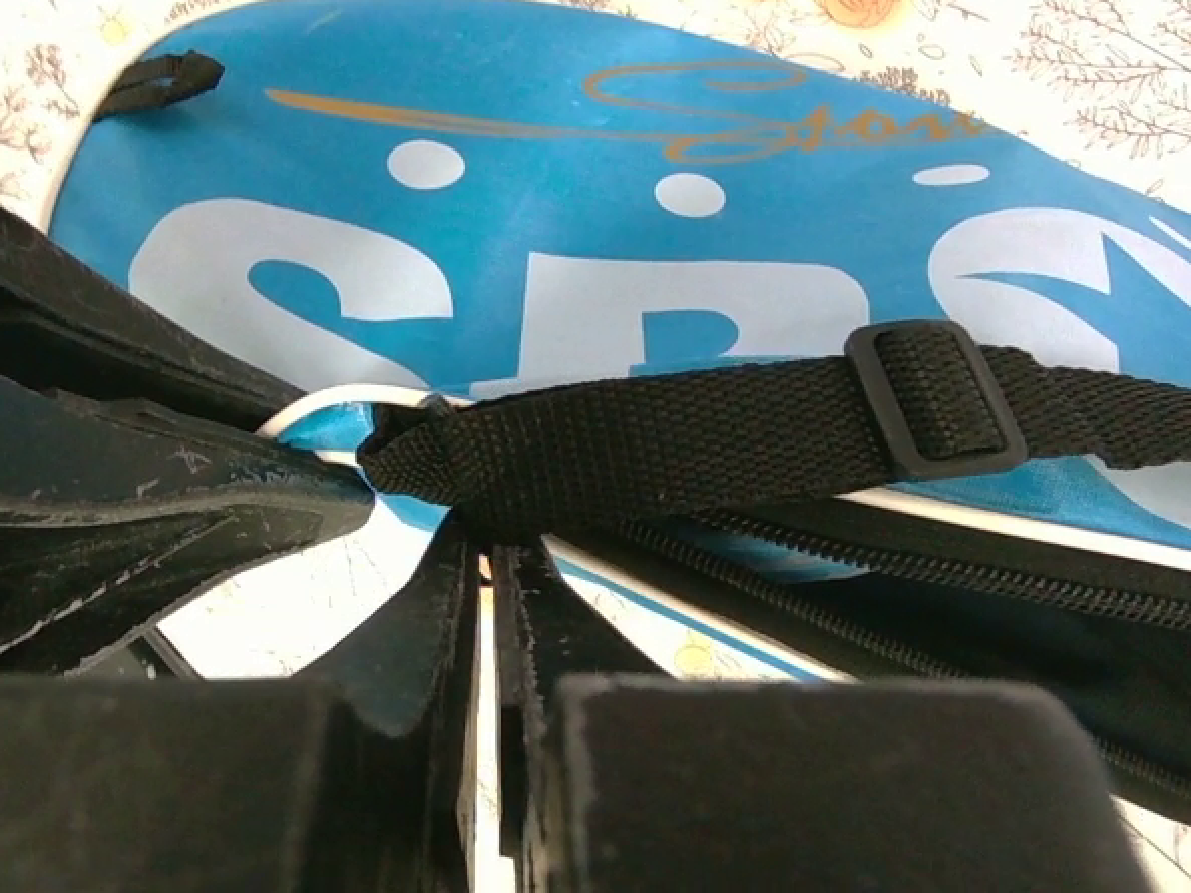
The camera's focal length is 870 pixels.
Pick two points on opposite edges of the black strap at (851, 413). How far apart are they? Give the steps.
True size ~ 12.8 cm
Edges: (359, 462), (1164, 383)
Size in the image = sqrt((1164 - 359)**2 + (462 - 383)**2) = 809 px
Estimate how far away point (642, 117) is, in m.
0.257
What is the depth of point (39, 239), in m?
0.121
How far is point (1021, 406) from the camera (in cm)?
12.8
